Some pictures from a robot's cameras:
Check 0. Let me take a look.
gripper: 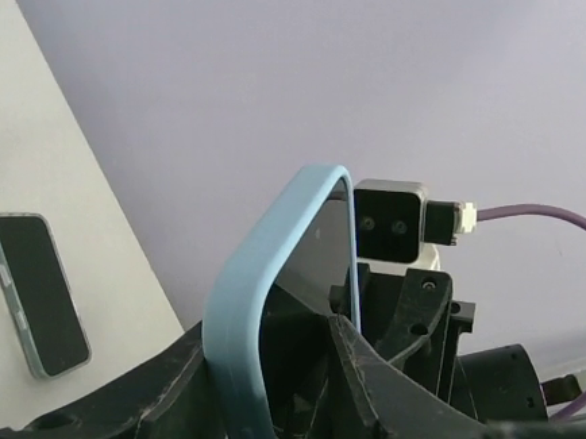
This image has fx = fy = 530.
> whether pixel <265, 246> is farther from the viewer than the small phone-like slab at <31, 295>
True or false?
False
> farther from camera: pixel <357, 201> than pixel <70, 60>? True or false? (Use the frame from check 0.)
False
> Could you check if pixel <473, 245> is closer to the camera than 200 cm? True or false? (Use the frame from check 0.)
True
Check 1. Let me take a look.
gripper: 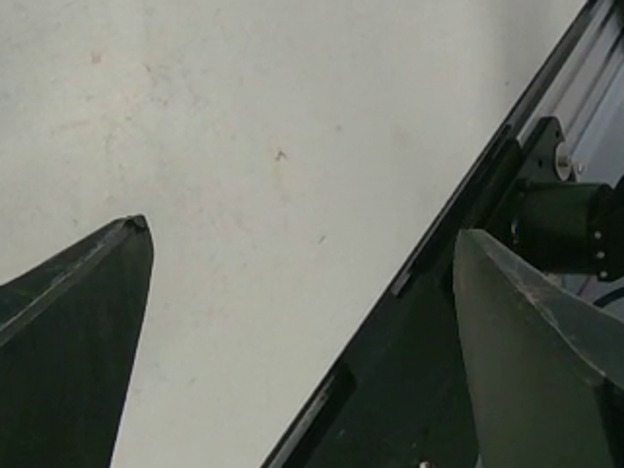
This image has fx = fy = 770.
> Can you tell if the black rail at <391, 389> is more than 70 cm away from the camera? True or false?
False
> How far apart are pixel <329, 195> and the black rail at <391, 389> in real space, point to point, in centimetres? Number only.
11.8
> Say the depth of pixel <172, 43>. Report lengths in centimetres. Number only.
30.8
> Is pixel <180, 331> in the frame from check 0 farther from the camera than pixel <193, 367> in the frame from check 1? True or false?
True
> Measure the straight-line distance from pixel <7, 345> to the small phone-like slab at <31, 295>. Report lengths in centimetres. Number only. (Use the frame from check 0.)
4.9
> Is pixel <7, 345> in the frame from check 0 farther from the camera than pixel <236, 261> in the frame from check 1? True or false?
True
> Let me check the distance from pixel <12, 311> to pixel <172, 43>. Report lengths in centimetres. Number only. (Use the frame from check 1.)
22.7
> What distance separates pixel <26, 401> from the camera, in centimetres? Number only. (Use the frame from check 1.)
9.6
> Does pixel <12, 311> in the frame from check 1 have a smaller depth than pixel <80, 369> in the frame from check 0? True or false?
True
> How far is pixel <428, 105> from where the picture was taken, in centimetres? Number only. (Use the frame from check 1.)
45.4
